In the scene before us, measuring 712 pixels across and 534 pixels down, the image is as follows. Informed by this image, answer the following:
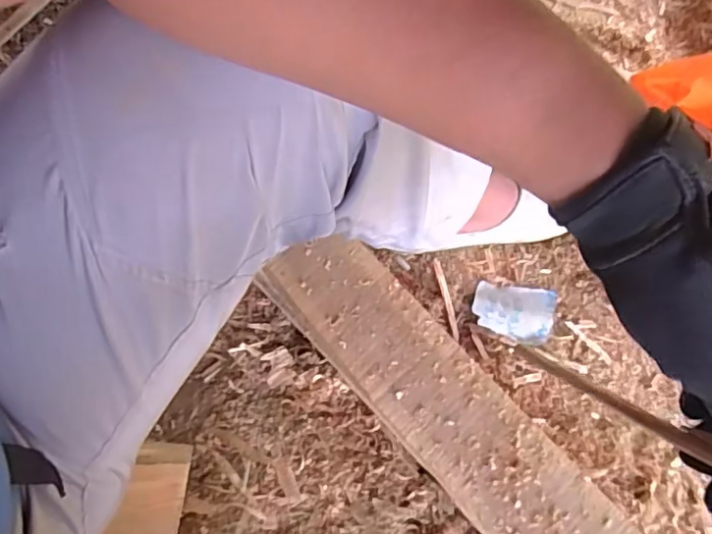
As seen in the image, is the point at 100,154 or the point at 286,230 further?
the point at 286,230

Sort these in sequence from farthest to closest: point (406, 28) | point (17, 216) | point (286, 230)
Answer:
point (286, 230)
point (17, 216)
point (406, 28)

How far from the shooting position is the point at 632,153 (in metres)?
0.20

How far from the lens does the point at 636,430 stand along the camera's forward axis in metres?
0.70

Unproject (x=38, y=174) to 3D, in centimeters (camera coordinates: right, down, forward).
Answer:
(-15.6, -4.6, 28.3)

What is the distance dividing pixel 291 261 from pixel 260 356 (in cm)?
11.8

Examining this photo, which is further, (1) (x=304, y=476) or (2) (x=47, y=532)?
(1) (x=304, y=476)

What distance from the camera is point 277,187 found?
1.005 ft

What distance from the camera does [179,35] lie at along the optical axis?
0.775 ft

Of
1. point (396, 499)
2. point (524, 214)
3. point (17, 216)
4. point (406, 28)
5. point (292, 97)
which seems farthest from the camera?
point (524, 214)

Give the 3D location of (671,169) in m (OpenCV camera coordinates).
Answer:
(0.103, -0.032, 0.188)

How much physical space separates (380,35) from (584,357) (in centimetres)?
62.6

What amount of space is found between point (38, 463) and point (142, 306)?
122mm

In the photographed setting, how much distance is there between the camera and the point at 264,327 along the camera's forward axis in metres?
0.69

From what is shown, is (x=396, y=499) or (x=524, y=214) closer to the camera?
(x=396, y=499)

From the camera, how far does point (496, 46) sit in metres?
0.20

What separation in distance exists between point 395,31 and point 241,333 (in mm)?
540

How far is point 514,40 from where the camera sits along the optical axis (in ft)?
0.65

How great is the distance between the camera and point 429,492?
2.091 ft

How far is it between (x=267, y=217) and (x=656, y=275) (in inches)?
7.84

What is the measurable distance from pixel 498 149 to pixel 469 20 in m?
0.05

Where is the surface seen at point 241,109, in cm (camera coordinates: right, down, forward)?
(-5.2, -7.1, 26.0)

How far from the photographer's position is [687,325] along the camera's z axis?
19.9cm
